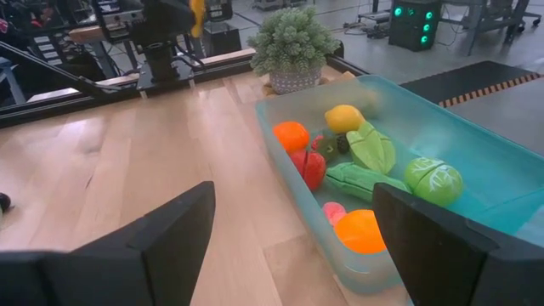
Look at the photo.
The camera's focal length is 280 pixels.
Would the green pod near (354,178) survive a crop that discards everything to the right of the gripper?
no

Should an alarm that triggers when the orange fruit near (358,233) is right of the gripper in the camera view stay silent?
no

Suppose the picture is drawn on a screen starting at its top row. Which shows up first, the green pod or the orange fruit near (358,233)?
the green pod

Measuring sideways from the green pod, which edge of the frame, left or right, could a ruler reach only in the longest distance?
left

